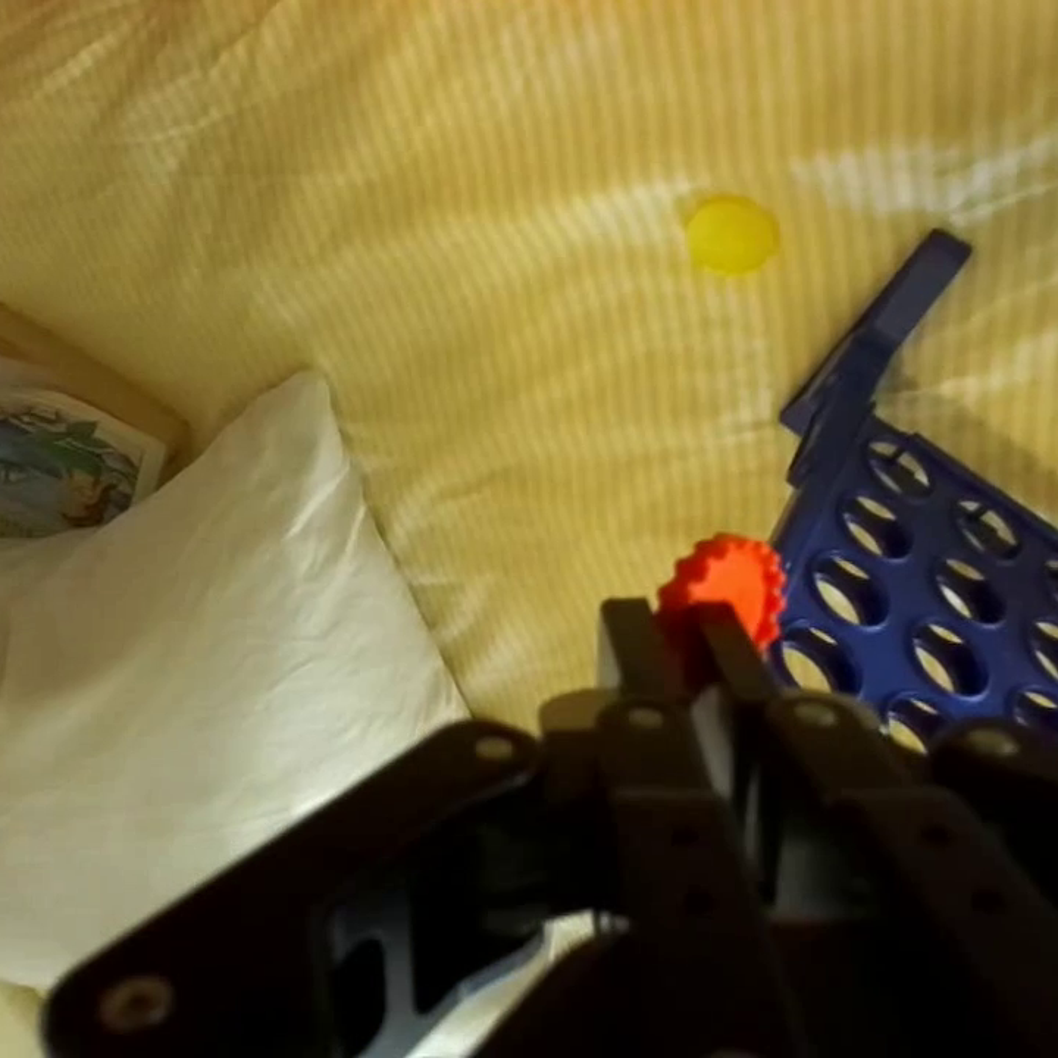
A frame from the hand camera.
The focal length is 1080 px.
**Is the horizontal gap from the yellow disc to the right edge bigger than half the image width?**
No

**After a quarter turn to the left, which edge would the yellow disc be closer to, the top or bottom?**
Top

